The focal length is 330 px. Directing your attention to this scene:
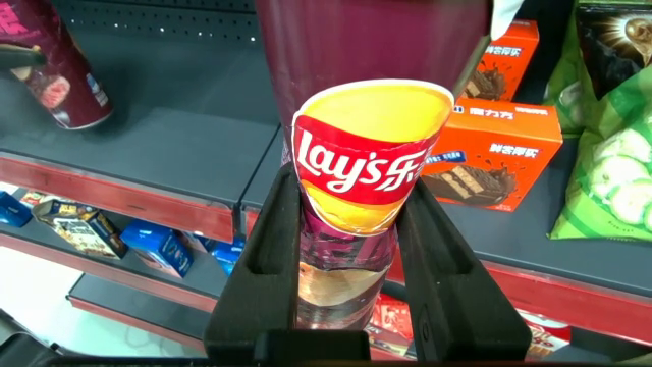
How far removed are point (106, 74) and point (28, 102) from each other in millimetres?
117

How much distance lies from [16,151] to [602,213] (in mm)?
662

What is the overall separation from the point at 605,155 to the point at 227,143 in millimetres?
381

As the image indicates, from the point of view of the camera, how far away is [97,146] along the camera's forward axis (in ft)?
1.414

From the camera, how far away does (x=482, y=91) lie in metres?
0.371

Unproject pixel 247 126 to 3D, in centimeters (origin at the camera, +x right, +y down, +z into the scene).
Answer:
(-10.0, -7.2, 43.1)

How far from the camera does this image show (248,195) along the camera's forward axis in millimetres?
364

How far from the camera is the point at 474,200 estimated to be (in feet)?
1.054

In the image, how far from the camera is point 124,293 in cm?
104.5

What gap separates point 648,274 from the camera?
0.278m

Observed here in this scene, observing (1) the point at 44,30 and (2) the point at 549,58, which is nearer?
(1) the point at 44,30

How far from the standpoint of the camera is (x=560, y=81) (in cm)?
35.2

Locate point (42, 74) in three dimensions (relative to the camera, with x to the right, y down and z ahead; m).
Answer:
(-0.292, -0.111, 0.342)

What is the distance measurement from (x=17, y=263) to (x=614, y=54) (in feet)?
5.511

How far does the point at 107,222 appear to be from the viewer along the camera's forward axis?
0.693 meters

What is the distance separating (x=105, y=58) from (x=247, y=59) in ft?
0.829

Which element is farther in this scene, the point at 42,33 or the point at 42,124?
the point at 42,124

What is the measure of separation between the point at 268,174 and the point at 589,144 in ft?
1.029

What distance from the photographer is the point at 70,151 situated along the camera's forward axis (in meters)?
0.428

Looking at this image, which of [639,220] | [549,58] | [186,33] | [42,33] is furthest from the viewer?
[186,33]

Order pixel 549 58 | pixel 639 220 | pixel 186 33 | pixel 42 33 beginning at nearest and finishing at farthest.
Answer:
pixel 639 220
pixel 42 33
pixel 549 58
pixel 186 33

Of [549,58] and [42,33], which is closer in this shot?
[42,33]

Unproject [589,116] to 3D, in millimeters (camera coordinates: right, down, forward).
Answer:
(244, -61, 304)
